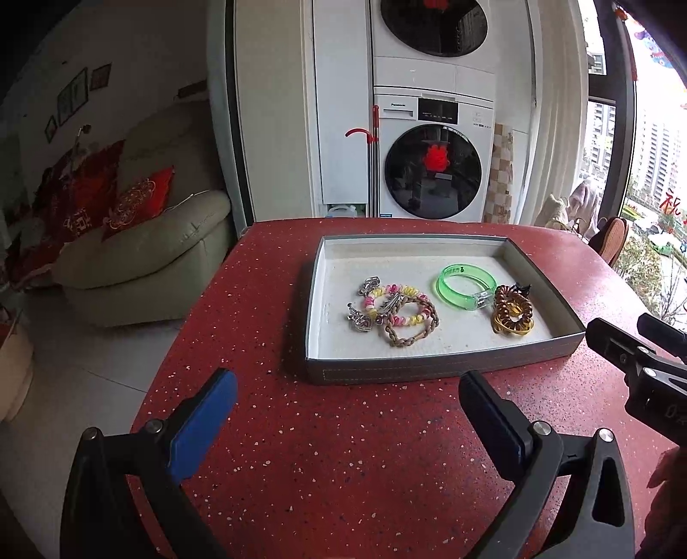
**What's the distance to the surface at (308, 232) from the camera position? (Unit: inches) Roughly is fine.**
roughly 18 in

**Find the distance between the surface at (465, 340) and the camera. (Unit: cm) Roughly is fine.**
roughly 24 cm

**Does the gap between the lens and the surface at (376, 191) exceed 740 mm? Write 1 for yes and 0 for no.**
1

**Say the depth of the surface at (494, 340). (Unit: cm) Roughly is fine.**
roughly 24 cm

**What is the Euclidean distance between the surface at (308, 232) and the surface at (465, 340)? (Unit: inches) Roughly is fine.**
roughly 13 in

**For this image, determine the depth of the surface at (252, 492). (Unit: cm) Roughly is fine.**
roughly 14 cm

